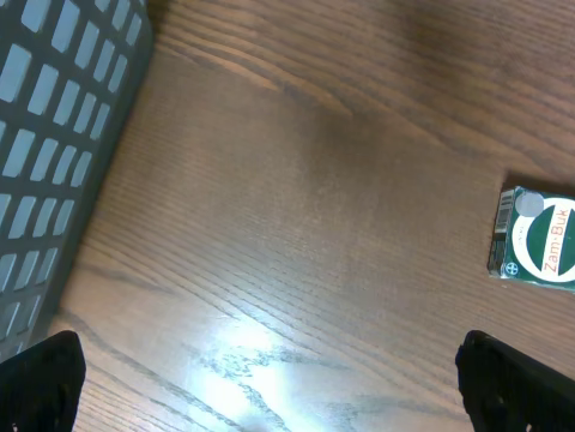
Tell me how far into the scene pixel (71, 328) sits, measured from the camera. Answer: 31.4 centimetres
Distance of pixel (261, 205) from the lens? Answer: 30.8 centimetres
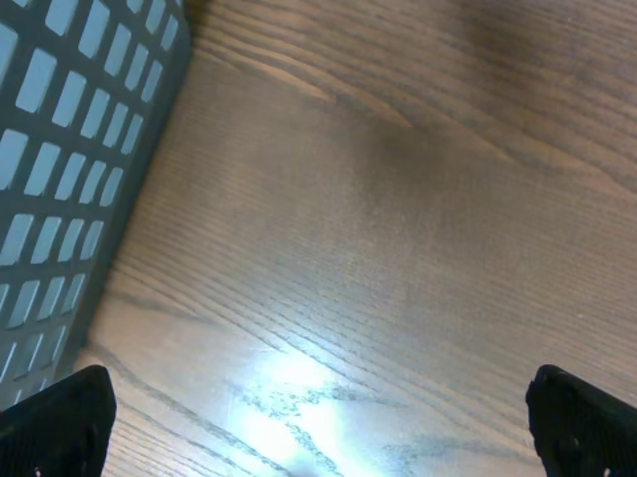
Tell me how far into the scene pixel (285, 199) sits, measured from the camera. Answer: 31.2 centimetres
Distance of pixel (199, 107) from the lens? Answer: 32.4 centimetres
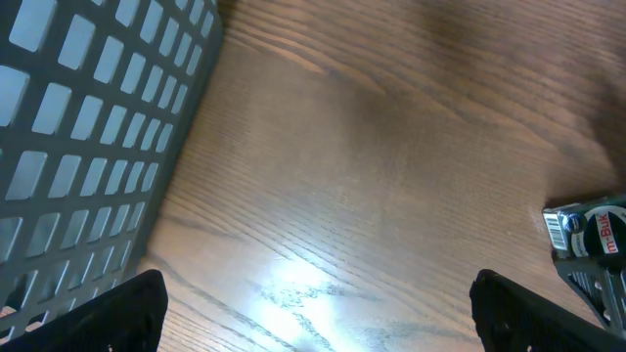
Tell me how far into the scene pixel (2, 154) sits, measured from the camera. Answer: 13.9 centimetres
Distance of pixel (455, 228) from the lens? Answer: 28.9 centimetres
